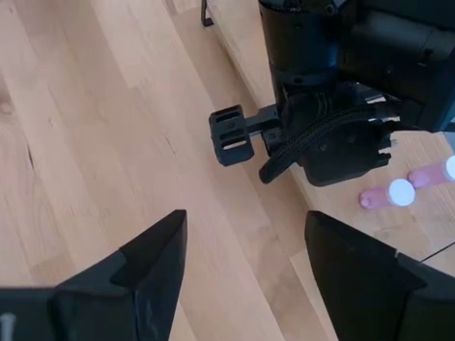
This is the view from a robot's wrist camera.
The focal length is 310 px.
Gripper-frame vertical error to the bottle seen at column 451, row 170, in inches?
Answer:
It's 2.2in down in the gripper's frame.
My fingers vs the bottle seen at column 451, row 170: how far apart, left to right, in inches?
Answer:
Something like 8.9in right.
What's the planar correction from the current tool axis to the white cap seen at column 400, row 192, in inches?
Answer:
Shift 6.6in right and 2.8in down.
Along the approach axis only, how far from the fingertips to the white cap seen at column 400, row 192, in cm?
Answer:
Estimated 17.7cm.
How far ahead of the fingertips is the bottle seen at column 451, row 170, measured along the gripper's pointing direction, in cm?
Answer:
19.6cm more.
